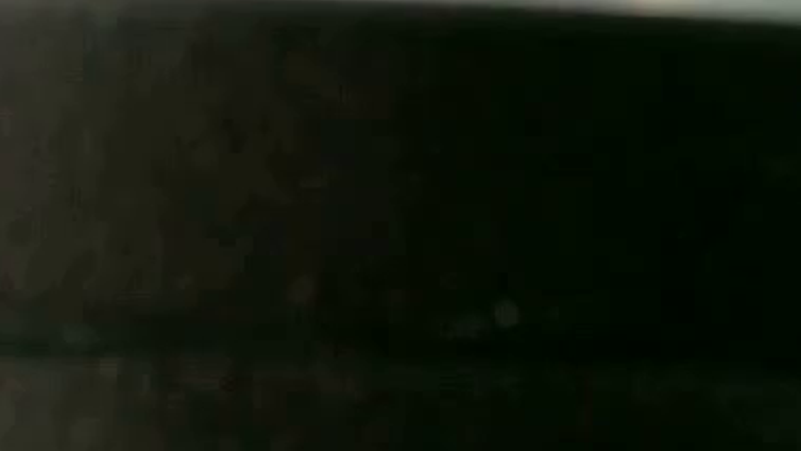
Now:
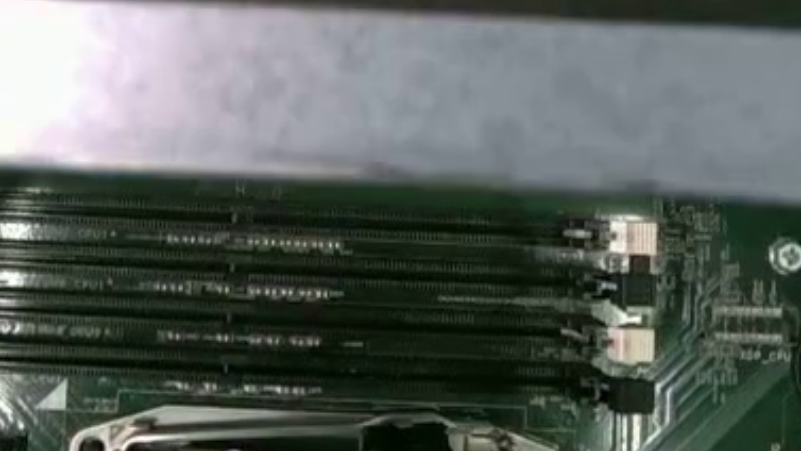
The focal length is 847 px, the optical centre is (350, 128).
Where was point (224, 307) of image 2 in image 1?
hidden
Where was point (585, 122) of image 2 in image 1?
out of view
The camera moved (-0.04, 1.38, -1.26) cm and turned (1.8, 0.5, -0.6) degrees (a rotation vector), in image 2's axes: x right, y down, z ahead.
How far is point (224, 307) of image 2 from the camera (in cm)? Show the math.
Same point in image 1: hidden, so can't triangulate
Depth ≈ 17.6 cm
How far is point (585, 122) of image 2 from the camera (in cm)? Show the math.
Same point in image 1: out of view, so can't triangulate
Depth ≈ 3.2 cm
